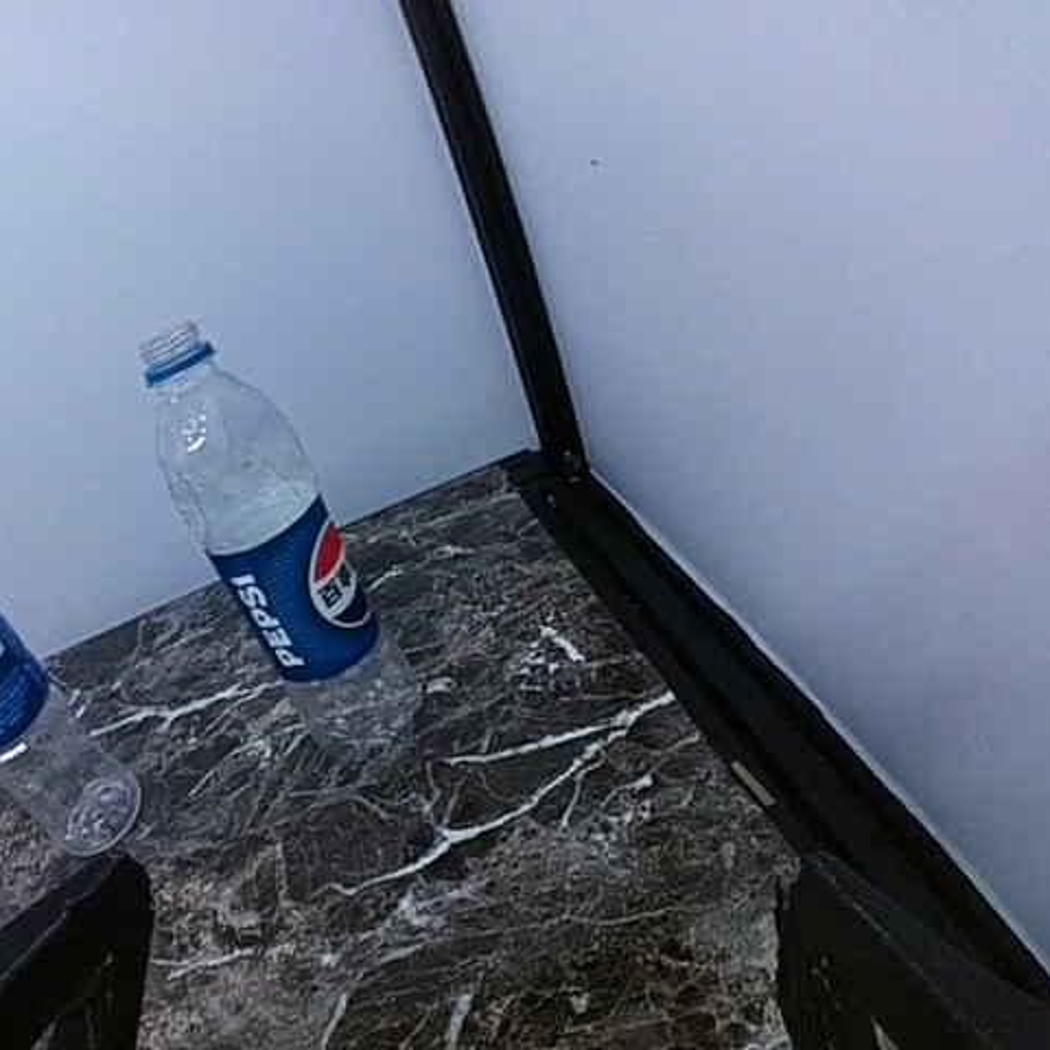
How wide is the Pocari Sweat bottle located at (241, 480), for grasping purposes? The Pocari Sweat bottle located at (241, 480) is approximately 2.1 in in width.
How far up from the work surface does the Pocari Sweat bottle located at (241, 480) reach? In this pose, the height of the Pocari Sweat bottle located at (241, 480) is 8.9 in.
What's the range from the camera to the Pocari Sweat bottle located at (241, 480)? In camera coordinates, the Pocari Sweat bottle located at (241, 480) has a depth of 11.7 in.
